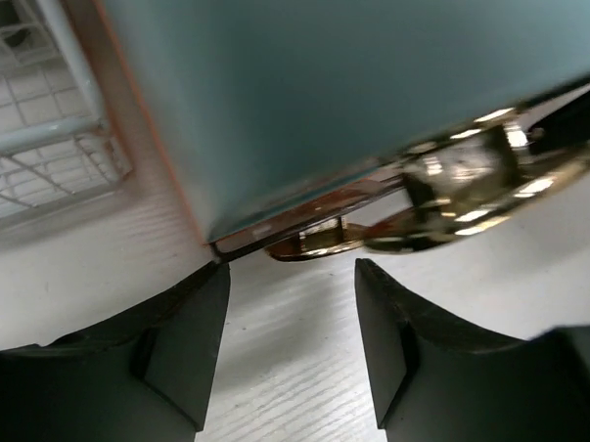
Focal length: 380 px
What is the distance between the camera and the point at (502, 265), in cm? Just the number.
19.7

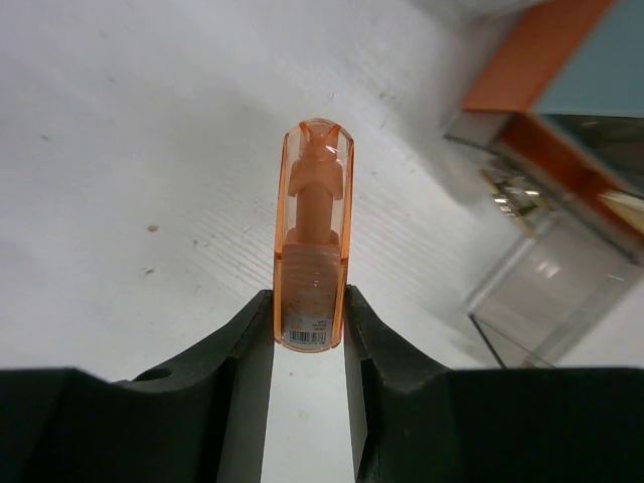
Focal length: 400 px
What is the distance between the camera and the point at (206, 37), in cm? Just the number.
19.2

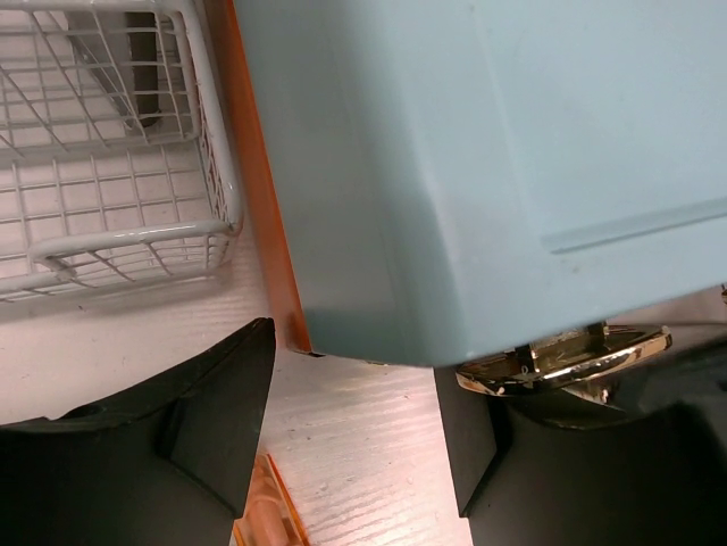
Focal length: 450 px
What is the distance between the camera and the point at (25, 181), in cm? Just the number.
16.4

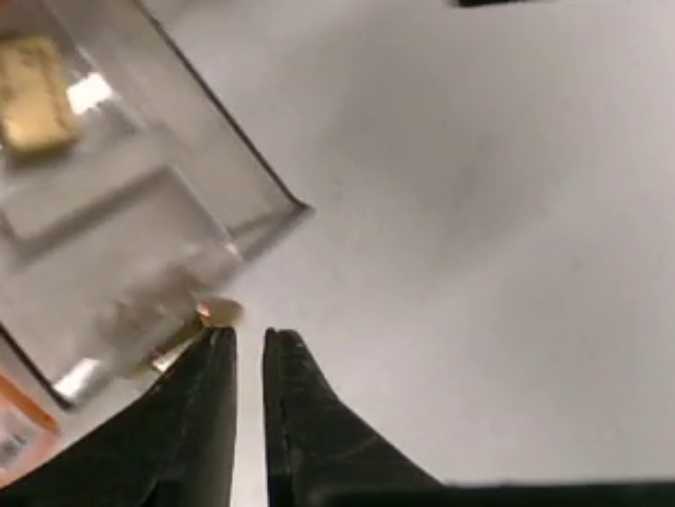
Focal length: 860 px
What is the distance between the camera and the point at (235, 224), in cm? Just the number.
28.7

